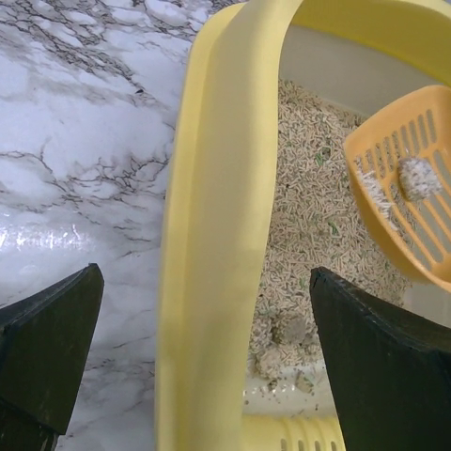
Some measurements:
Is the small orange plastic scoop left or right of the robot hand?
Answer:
right
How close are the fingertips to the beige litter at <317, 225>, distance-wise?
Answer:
20.4 centimetres
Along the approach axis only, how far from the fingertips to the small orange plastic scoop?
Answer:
5.0 centimetres
